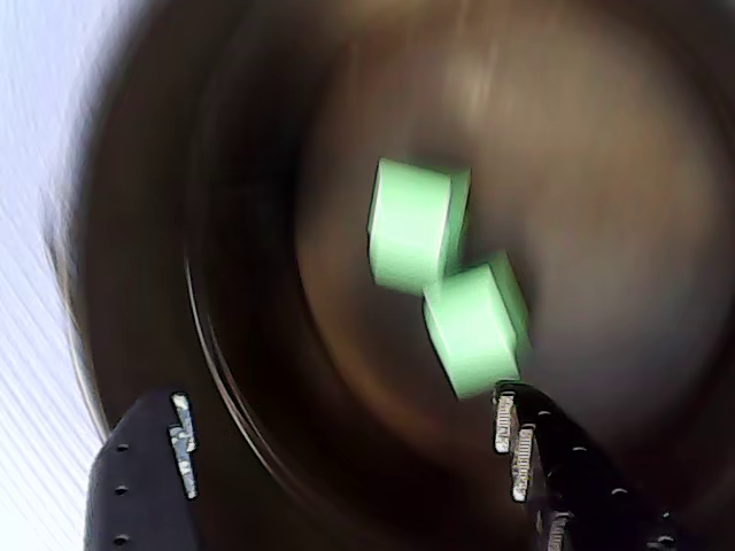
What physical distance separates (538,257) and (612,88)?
0.062 meters

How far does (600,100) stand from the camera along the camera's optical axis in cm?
18.7

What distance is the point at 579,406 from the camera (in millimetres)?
195

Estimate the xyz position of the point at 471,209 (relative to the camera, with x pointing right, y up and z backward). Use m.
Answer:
(0.020, 0.021, -0.213)

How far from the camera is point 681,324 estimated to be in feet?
0.618

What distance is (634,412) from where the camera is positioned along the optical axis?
0.616 feet

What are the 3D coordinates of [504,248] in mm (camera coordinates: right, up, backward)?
(31, 8, -211)

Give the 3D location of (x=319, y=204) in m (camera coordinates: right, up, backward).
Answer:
(-0.034, 0.024, -0.227)

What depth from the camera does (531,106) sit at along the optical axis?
0.648ft

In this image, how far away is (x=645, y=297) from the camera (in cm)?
19.3

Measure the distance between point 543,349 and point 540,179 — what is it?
56 mm

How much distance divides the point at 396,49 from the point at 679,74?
0.096 meters

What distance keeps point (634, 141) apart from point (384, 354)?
0.113m

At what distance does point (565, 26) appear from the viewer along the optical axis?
0.185 m

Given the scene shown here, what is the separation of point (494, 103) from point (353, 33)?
55 millimetres

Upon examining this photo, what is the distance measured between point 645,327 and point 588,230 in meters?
0.037

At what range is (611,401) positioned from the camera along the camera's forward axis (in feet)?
0.628

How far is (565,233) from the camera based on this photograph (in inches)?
7.92
